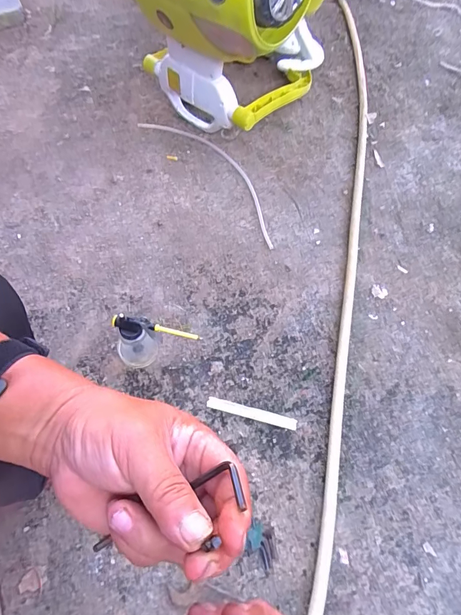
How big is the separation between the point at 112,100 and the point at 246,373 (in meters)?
0.984

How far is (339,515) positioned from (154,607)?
33.6cm

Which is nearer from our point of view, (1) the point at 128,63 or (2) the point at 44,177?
(2) the point at 44,177

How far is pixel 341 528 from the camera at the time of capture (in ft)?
2.107

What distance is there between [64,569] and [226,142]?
1032mm

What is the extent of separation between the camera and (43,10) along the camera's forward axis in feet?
4.933

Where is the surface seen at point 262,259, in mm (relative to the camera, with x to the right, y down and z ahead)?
(73, -113, 887)

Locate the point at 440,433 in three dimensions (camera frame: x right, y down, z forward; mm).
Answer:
(388, 233, 712)

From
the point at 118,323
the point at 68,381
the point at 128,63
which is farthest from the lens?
the point at 128,63

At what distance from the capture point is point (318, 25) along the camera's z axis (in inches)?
46.78

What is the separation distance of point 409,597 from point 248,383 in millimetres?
418

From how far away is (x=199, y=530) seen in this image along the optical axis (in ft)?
0.592

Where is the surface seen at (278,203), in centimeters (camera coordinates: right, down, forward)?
(11.9, -26.3, 95.8)

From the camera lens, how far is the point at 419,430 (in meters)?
0.715

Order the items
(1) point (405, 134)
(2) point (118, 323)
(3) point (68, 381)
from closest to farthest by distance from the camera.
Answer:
(3) point (68, 381), (2) point (118, 323), (1) point (405, 134)

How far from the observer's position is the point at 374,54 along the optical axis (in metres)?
1.131

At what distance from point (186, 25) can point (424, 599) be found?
1.136m

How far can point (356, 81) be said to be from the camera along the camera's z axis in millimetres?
1086

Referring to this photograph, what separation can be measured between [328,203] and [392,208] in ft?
0.501

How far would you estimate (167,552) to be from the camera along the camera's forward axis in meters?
0.197

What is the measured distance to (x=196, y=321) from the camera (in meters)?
0.827

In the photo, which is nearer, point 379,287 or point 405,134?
point 379,287
